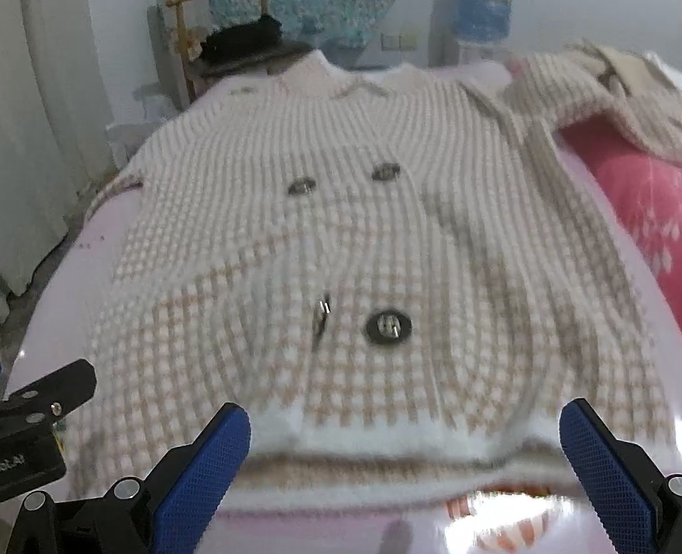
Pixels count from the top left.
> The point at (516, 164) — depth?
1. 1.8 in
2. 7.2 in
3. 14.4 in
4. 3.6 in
3
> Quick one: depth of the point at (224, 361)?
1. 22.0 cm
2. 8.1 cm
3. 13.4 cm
1
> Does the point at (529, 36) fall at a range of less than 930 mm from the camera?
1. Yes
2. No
2
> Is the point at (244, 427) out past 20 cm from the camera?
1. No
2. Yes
1
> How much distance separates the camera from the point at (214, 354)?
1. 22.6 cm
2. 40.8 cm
1
